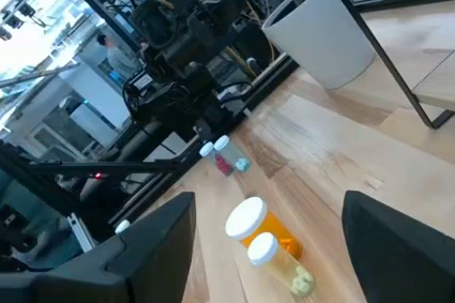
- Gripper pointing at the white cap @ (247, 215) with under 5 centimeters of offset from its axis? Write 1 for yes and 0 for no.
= 0
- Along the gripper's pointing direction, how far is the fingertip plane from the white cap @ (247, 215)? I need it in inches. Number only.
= 6.8
